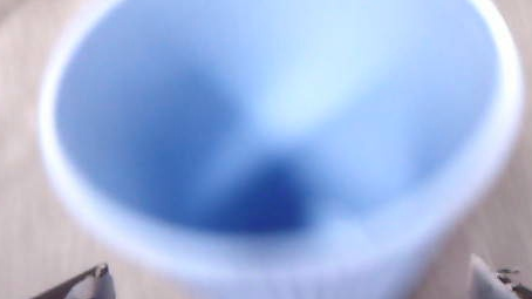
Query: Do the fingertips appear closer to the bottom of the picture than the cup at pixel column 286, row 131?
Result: yes
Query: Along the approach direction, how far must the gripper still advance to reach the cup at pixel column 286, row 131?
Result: 2.8 cm
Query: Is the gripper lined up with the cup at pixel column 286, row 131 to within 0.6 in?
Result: no
